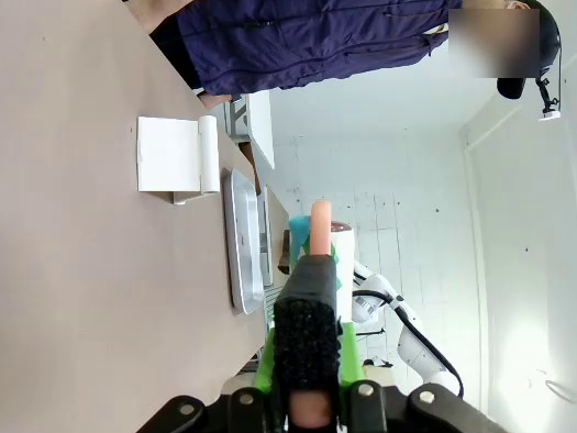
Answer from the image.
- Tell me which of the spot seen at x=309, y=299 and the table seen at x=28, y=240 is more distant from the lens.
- The table.
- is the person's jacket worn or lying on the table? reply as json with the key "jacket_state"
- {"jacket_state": "worn"}
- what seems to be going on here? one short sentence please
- a gripper is being held over a table with a few items on it while a person stands nearby.
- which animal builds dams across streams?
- a beaver
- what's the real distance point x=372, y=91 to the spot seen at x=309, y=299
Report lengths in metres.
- 3.49 m.
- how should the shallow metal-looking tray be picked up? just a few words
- grip its rim and keep it level
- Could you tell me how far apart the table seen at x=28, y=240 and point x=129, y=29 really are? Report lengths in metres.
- 0.33 m.
